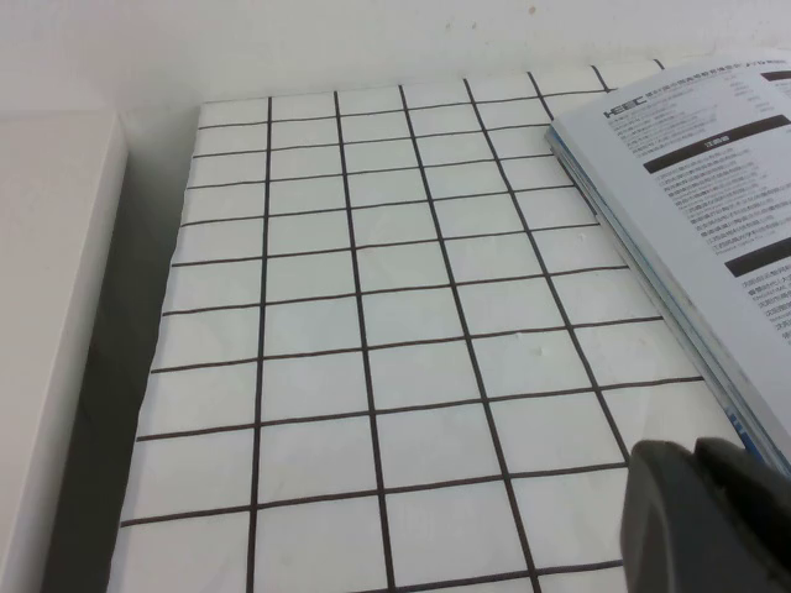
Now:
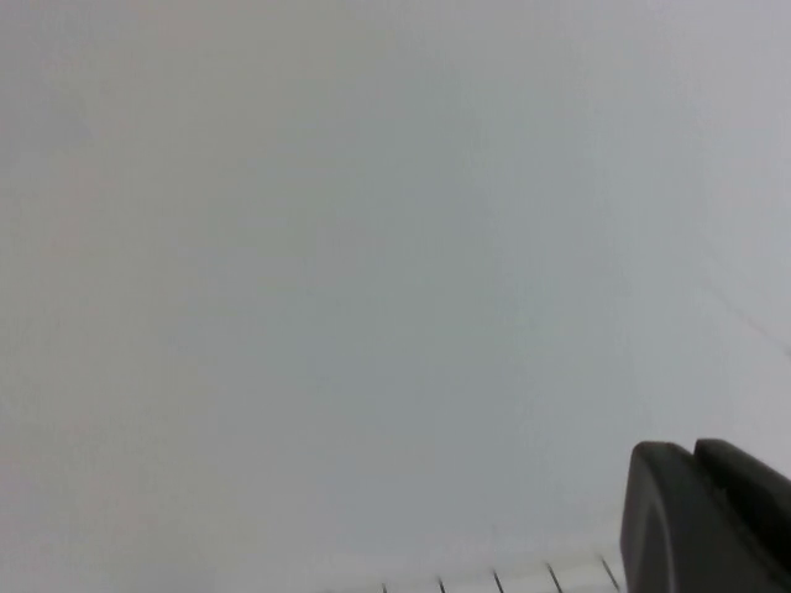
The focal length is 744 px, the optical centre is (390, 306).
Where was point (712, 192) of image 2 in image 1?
out of view
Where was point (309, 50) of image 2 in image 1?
out of view
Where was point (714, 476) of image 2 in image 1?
on the gripper
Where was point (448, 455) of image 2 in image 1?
out of view
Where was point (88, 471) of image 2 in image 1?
out of view
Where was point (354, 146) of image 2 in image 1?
out of view
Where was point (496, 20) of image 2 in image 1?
out of view
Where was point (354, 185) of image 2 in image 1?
out of view
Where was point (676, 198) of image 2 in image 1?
out of view
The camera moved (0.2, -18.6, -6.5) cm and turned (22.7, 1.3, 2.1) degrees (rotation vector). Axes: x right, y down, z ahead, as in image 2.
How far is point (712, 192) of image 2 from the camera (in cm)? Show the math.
Same point in image 1: out of view, so can't triangulate
Depth ≈ 55.4 cm
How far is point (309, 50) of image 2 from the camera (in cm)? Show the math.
Same point in image 1: out of view, so can't triangulate
Depth ≈ 47.1 cm
